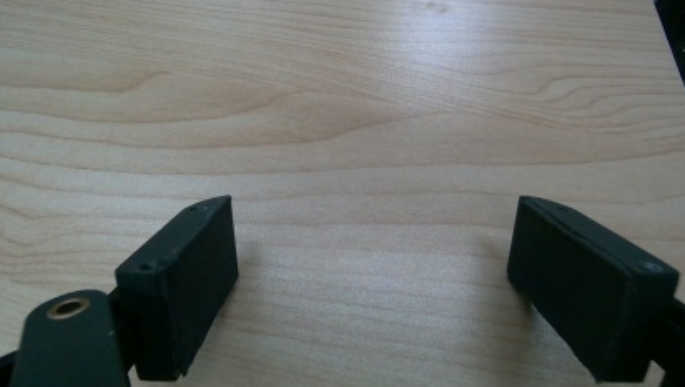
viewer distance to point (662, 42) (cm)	15.1
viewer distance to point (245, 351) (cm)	9.5
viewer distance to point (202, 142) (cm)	12.7
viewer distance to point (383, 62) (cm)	14.6
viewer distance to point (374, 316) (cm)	9.9
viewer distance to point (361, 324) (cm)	9.8
